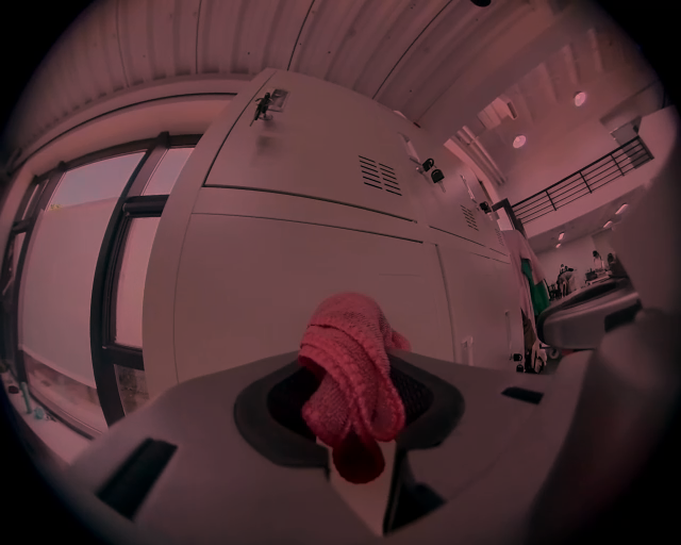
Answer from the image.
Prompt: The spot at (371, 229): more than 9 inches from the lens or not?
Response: no

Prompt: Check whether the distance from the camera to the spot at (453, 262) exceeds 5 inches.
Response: yes

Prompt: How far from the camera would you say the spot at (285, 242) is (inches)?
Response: 5.1 inches

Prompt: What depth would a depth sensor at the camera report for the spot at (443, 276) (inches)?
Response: 8.3 inches

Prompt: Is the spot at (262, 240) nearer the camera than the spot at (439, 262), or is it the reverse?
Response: the spot at (262, 240)

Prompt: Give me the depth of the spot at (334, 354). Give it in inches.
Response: 2.6 inches

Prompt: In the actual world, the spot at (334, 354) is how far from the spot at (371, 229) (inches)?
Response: 5.6 inches

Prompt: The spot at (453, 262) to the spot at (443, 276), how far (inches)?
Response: 1.9 inches

